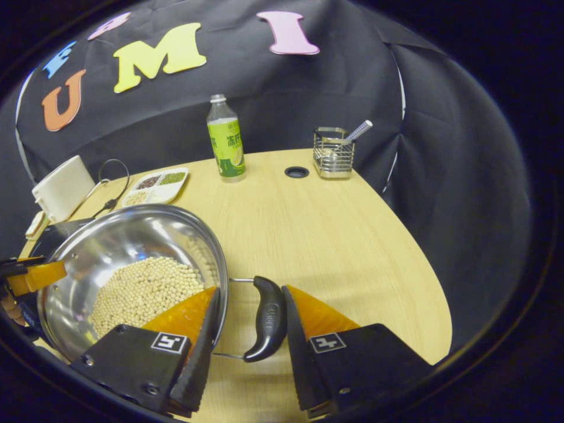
Operator: How far does pixel (376, 315) lie from the point of view of this shot?
A) 28.7 centimeters B) 16.1 centimeters
Robot: B
Operator: How far does pixel (194, 101) lie from the point of view of this shot?
A) 146.1 centimeters B) 83.2 centimeters C) 47.4 centimeters
Robot: C
Operator: How far does the pot at (123, 241) lie from the point of view of this shot?
A) 18.9 centimeters B) 12.5 centimeters C) 8.2 centimeters
Robot: A
Operator: How far does pixel (339, 256) lie from the point of view of this shot?
A) 23.4 centimeters B) 15.1 centimeters
Robot: A
Operator: How far does pixel (123, 100) lie from the point of view of this shot?
A) 37.1 centimeters B) 20.7 centimeters
Robot: A
Operator: How far does pixel (197, 136) lie from the point of view of this shot?
A) 55.2 centimeters B) 94.5 centimeters
Robot: A
Operator: How far from the camera would you say pixel (184, 133) is?
A) 19.3 centimeters B) 32.1 centimeters C) 53.5 centimeters
Robot: C
